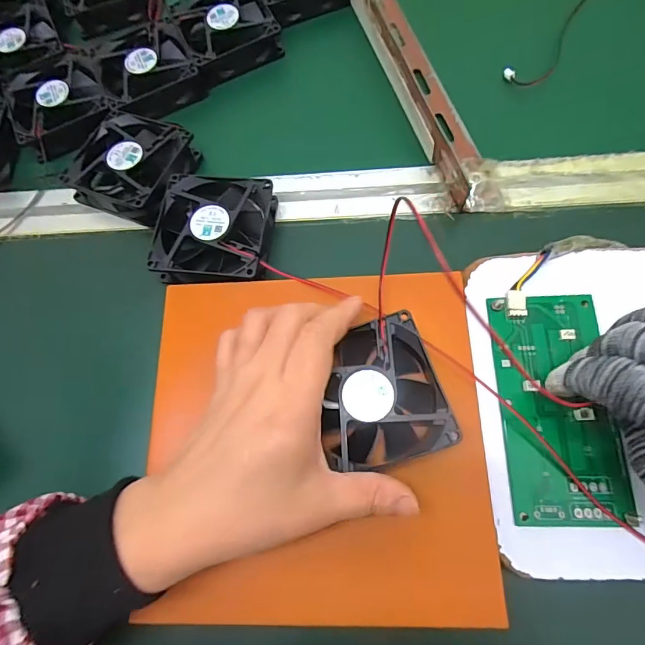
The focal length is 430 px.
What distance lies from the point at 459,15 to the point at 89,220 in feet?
1.569

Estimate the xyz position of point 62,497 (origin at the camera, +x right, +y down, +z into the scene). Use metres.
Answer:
(-0.143, 0.097, 0.237)

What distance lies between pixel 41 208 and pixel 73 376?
0.614 ft

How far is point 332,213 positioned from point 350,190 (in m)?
0.026

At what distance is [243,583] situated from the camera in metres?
0.254

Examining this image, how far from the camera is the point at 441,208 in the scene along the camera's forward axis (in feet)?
1.064

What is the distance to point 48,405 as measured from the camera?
0.434 metres

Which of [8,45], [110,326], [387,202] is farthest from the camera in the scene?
[110,326]

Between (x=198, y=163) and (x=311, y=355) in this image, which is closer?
(x=311, y=355)

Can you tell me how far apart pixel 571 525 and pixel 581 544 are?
1.0 cm

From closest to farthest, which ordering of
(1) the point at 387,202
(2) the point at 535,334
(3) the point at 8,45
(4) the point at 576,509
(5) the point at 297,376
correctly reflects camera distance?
(5) the point at 297,376
(4) the point at 576,509
(2) the point at 535,334
(1) the point at 387,202
(3) the point at 8,45

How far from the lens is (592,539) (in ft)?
0.767

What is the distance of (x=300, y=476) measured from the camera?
207 millimetres

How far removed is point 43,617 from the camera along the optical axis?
18.8 cm

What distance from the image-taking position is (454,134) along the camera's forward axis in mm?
343

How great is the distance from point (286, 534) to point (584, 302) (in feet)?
0.746

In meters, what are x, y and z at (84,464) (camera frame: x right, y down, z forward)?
(-0.263, 0.156, 0.473)

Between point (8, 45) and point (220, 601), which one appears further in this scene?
point (8, 45)

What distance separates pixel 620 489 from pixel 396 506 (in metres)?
0.131

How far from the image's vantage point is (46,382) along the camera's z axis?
0.428m

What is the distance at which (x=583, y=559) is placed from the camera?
23.2cm

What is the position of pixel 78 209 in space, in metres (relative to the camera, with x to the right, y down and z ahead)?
(-0.199, -0.092, 0.350)
